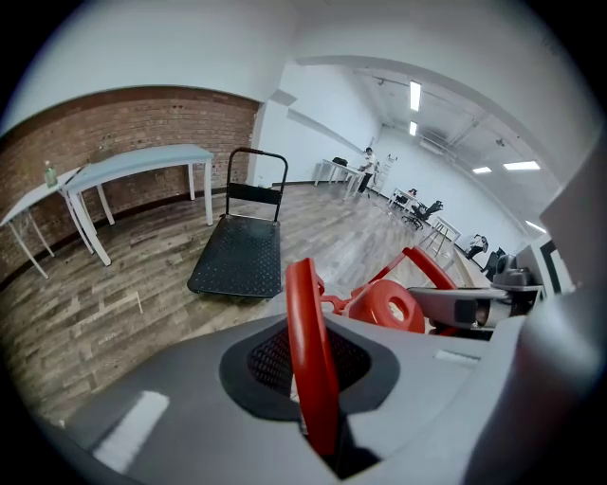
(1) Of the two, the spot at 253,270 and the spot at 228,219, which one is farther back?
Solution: The spot at 228,219.
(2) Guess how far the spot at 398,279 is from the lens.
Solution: 5.1ft.
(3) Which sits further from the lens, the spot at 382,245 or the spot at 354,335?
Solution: The spot at 382,245.
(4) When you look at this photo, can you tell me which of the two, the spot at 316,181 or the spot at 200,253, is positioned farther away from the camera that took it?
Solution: The spot at 316,181.
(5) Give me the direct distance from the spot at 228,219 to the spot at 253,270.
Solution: 2.1ft.
